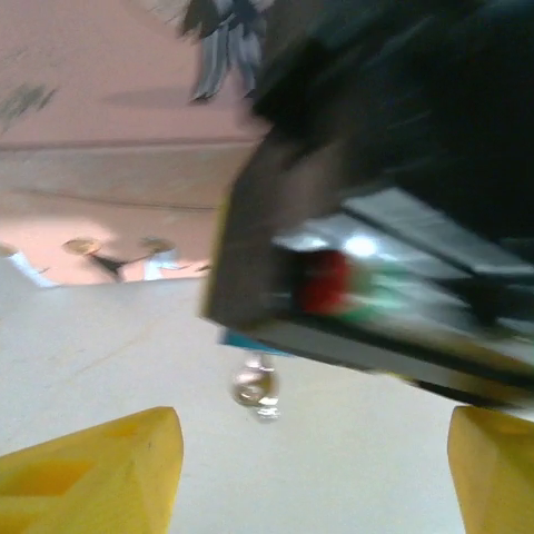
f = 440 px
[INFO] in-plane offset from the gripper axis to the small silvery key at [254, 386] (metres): left: 0.023, down: 0.048
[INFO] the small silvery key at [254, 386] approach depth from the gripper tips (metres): 0.068
